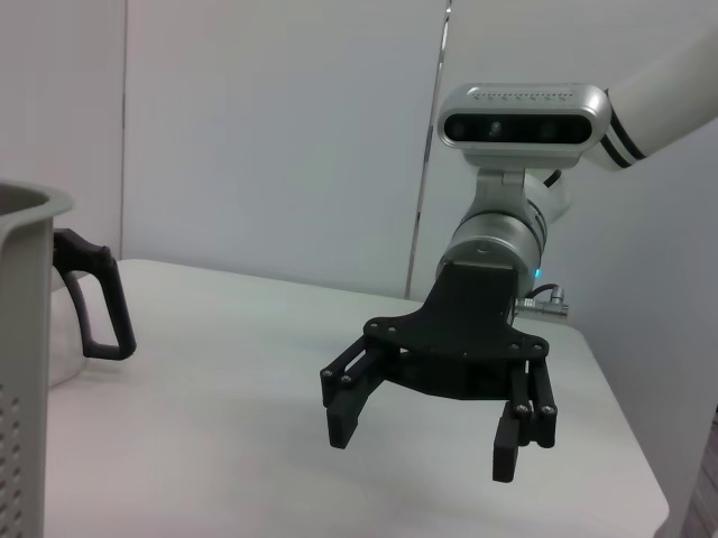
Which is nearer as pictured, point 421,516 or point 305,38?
point 421,516

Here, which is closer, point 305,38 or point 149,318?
point 149,318

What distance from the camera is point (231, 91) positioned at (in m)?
0.856

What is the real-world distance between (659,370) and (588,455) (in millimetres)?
368

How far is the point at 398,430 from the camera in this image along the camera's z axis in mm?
533

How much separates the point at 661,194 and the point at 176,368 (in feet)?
1.860

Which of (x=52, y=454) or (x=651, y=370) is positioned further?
(x=651, y=370)

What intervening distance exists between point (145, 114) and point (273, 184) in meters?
0.186

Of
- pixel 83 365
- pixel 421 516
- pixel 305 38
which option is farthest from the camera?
pixel 305 38

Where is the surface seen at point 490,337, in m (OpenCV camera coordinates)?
(0.072, 0.033, 0.352)

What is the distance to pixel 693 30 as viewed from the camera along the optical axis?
2.478ft

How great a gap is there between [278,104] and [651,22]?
435 mm

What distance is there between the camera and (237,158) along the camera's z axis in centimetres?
87.7

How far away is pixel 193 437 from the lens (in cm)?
49.0

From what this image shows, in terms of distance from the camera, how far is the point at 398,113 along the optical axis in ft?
2.720

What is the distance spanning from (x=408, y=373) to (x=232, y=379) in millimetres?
270

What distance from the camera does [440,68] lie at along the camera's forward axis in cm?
80.9

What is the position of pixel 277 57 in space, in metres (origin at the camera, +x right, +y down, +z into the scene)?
(-0.090, -0.264, 0.836)

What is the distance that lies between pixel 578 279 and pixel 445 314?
0.507 meters

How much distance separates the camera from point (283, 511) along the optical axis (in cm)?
41.8

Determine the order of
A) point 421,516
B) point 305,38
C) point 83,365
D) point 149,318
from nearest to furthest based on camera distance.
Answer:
1. point 421,516
2. point 83,365
3. point 149,318
4. point 305,38

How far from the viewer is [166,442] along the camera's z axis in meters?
0.479

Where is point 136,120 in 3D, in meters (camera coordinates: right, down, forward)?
(-0.277, -0.197, 0.884)
